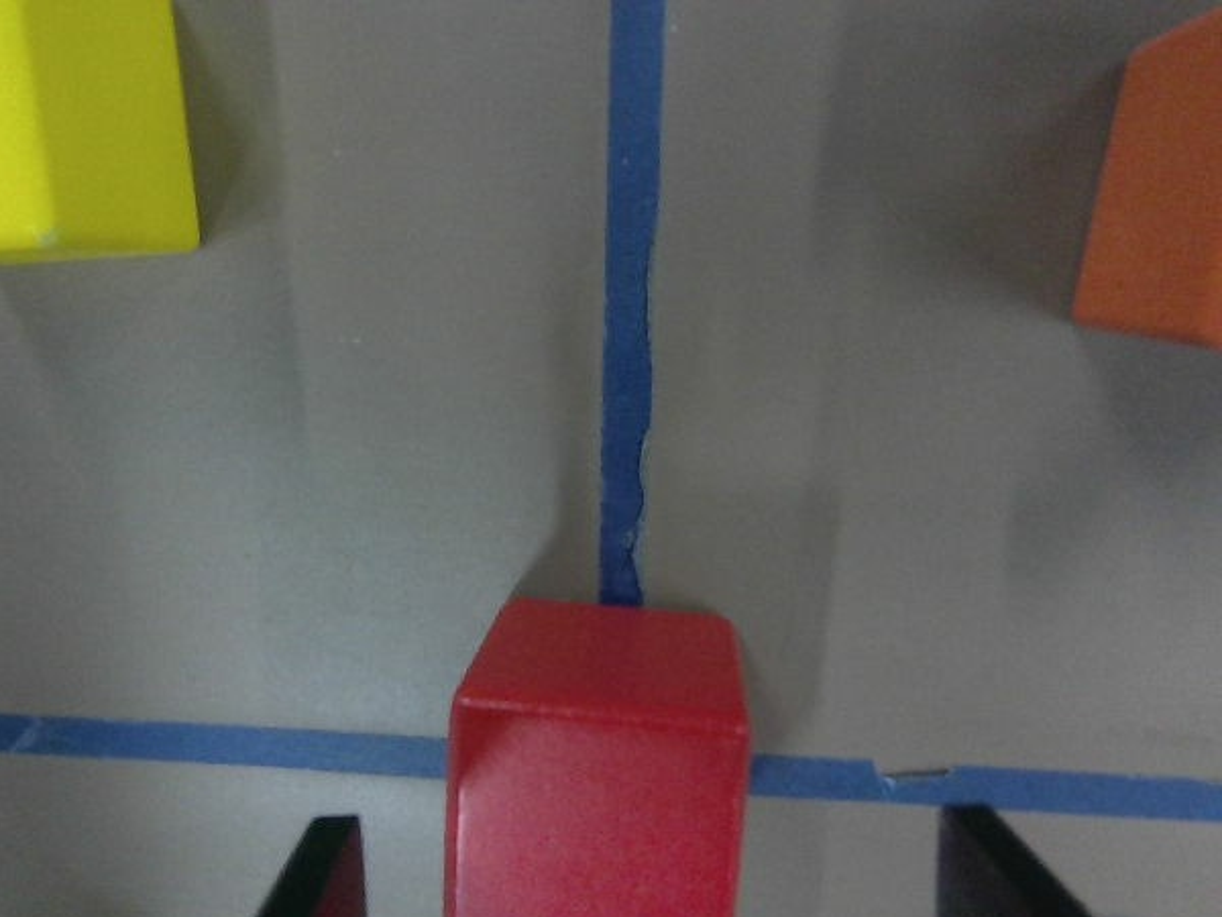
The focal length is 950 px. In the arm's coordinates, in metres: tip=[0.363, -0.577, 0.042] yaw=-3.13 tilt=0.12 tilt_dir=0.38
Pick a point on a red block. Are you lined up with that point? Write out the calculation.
Red block: at (599, 742)
Spot straight below the gripper: (644, 830)
Error right in the image ≈ -0.007 m
Error up in the image ≈ 0.017 m
Image right, in the arm's axes = (cos(yaw), sin(yaw)) = (cos(-3.13), sin(-3.13)) = (-1.000, -0.012)
Image up, in the arm's axes = (-sin(yaw), cos(yaw)) = (0.012, -1.000)
Move = error right * image right + error up * image up = -0.007 * (-1.000, -0.012) + 0.017 * (0.012, -1.000) = (0.007, -0.017) m
Goal = tip + move = (0.363, -0.577) + (0.007, -0.017) = (0.370, -0.594) m
Distance to move = sqrt(0.007^2 + (-0.017)^2) = 0.018 m
Lined up (within 0.02 m)? 0.018 < 0.02, so yes
